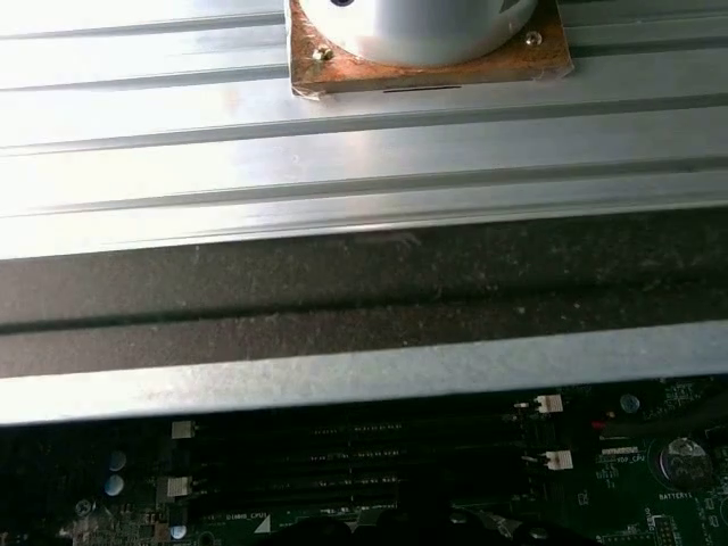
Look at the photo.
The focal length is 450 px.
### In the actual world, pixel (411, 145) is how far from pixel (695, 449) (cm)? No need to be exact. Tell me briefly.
Estimated: 19 cm.

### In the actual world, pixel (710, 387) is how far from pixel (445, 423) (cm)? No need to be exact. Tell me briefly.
Estimated: 11 cm.

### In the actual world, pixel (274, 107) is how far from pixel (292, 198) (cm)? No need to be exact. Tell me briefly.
Estimated: 6 cm.

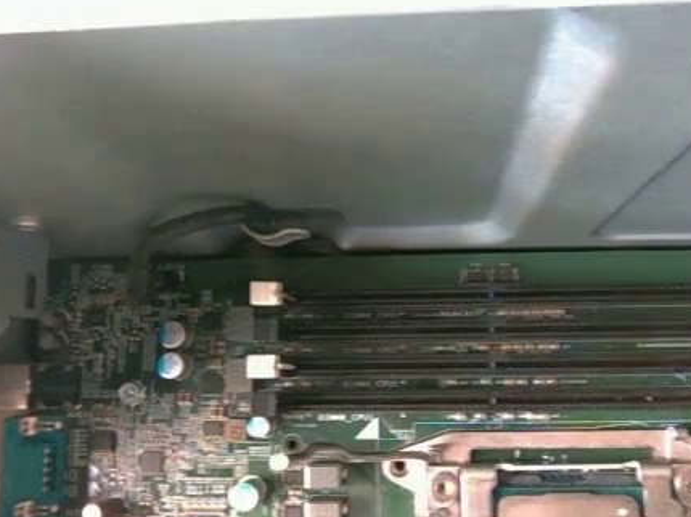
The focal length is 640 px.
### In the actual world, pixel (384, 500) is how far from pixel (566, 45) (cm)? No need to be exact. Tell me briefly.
Estimated: 14 cm.

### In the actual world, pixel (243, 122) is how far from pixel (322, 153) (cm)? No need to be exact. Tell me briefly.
Estimated: 2 cm.

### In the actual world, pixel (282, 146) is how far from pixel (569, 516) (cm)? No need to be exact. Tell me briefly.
Estimated: 12 cm.

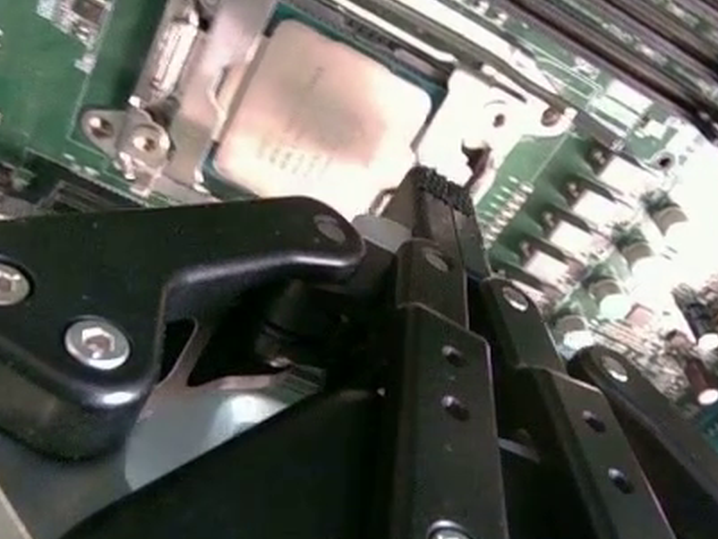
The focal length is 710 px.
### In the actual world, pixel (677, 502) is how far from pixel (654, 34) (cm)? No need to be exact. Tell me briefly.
Estimated: 10 cm.

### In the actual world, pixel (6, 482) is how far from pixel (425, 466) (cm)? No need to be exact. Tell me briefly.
Estimated: 4 cm.

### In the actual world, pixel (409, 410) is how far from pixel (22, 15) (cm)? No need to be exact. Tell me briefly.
Estimated: 14 cm.

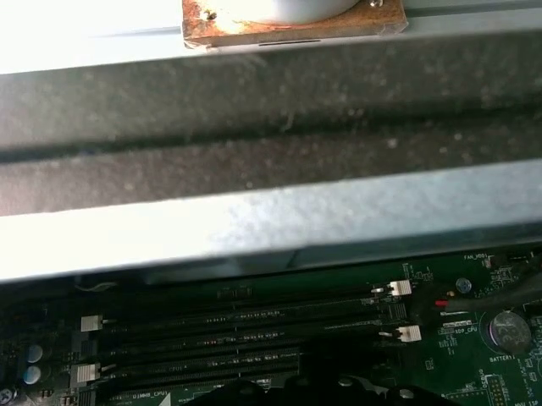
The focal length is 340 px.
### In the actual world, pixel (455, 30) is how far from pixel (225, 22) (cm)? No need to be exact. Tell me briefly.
Estimated: 17 cm.

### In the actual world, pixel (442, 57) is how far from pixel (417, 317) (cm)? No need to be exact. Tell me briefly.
Estimated: 14 cm.

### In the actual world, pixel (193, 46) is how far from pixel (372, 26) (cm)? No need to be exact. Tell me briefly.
Estimated: 13 cm.

